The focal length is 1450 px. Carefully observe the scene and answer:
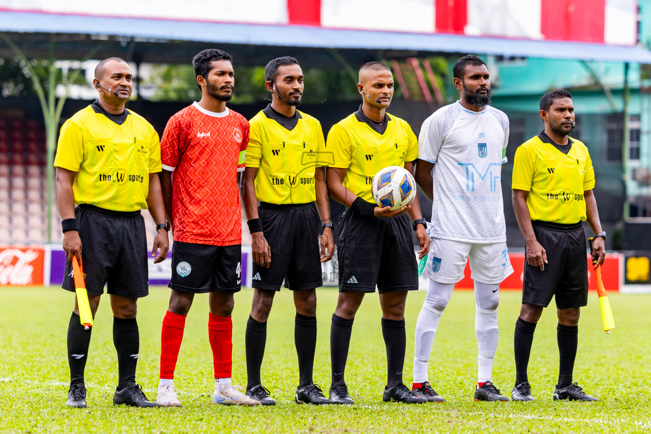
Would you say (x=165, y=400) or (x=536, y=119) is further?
(x=536, y=119)

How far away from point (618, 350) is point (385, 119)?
624 cm

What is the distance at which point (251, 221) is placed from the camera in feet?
29.9

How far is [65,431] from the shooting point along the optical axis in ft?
23.6

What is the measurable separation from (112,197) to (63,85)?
43.6m

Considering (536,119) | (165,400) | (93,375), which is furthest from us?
(536,119)

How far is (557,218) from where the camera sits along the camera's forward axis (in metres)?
9.84

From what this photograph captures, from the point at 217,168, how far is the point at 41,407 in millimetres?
1775

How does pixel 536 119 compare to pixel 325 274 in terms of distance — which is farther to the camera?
pixel 536 119

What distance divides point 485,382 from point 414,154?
1.60 meters

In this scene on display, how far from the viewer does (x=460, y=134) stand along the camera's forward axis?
9.57 meters

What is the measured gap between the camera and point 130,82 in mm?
8883

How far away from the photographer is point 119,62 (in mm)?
8820

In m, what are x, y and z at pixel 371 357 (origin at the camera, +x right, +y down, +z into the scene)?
(0.44, 1.33, 13.73)

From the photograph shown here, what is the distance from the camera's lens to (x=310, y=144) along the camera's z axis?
9.41m

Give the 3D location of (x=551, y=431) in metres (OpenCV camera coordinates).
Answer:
(1.17, 1.11, 7.54)

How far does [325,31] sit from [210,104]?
24.9 m

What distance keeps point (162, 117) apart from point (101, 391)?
112ft

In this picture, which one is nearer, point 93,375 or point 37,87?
point 93,375

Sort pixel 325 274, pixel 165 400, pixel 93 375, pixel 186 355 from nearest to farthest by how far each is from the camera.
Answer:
1. pixel 165 400
2. pixel 93 375
3. pixel 186 355
4. pixel 325 274

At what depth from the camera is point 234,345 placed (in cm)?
1515

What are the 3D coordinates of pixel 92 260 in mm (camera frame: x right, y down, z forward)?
(-1356, 250, 8437)

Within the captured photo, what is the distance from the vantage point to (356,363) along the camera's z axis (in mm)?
12984
